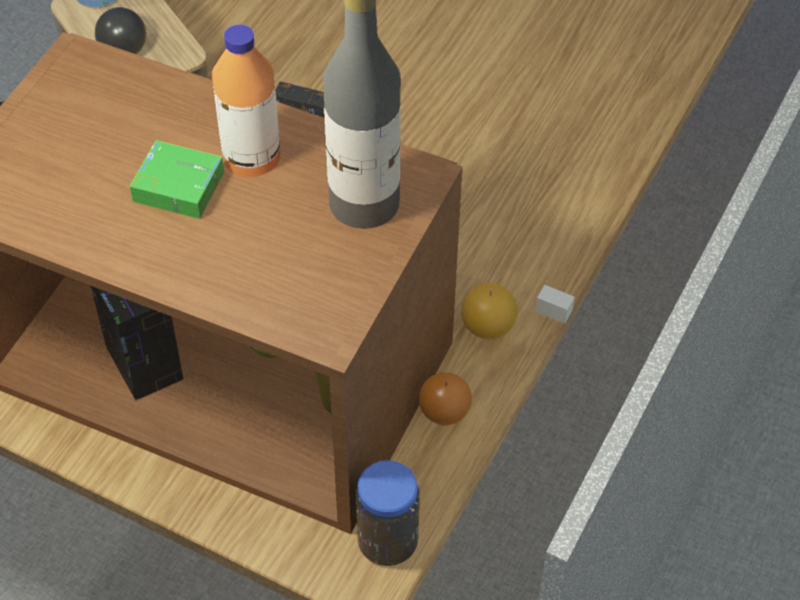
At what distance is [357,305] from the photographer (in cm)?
156.6

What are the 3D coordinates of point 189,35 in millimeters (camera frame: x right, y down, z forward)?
(-278, -349, 2027)

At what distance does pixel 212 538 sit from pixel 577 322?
1.230m

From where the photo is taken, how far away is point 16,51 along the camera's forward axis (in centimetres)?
327.5

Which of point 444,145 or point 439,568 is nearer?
point 444,145

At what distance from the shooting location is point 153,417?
6.087 ft

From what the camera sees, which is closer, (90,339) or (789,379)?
(90,339)

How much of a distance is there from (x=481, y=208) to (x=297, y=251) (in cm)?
52.5

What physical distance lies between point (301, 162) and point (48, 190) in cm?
27.5

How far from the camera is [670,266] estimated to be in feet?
9.623

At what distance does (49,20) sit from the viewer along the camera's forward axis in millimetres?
3334

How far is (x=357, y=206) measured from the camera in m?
1.598

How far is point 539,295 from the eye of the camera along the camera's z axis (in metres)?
1.955

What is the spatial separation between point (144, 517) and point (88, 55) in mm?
542

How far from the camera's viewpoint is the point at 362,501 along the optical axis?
1668 millimetres

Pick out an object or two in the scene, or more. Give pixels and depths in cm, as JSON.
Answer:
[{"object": "block", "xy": [554, 304], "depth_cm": 194.6}, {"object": "bottle", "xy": [246, 106], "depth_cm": 158.3}]

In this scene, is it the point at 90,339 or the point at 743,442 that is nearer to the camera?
the point at 90,339

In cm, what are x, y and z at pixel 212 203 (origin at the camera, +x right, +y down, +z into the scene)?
(-20.1, -10.4, 164.7)
